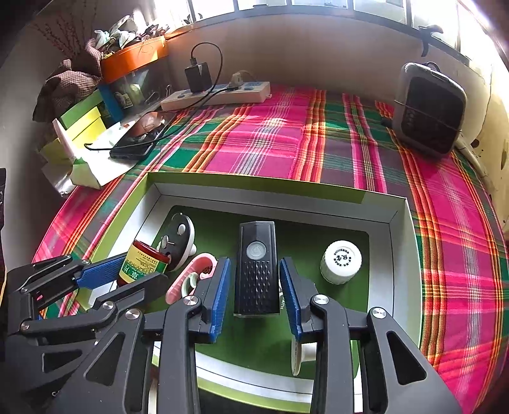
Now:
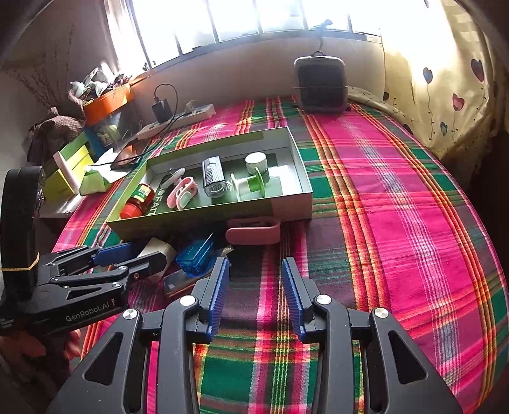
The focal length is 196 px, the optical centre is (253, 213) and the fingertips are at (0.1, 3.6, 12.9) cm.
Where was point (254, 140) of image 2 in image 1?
[343, 201]
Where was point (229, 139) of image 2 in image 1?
[299, 183]
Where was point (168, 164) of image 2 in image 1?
[182, 188]
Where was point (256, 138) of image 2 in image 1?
[348, 198]
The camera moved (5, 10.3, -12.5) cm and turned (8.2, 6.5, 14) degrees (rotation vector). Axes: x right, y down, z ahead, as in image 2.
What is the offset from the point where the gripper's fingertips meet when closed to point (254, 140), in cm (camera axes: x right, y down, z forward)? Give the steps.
Match in image 1: (343, 201)
Lens distortion: small
With the camera's turn undone = (343, 201) rotated by (-8.2, -6.5, -14) degrees = (315, 211)
Shift in y = 211 − 140 = 71 px
Pixels from centre = 211 − 213 = -2 px
Depth = (focal length × move down − pixels from centre × move ahead) / shift = (196 × 10.3 − (-2) × (-12.5)) / 71 = (2018.8 − 25) / 71 = 1993.8 / 71 = 28.1 cm
Right of the camera ≈ 0.2 cm
Down from the camera ≈ -11.1 cm
From the fingertips = (right, down, depth) − fingertips = (0.2, -11.1, 28.1) − (0.1, 3.6, 12.9) = (0.1, -14.7, 15.2) cm
Between the fingers? no
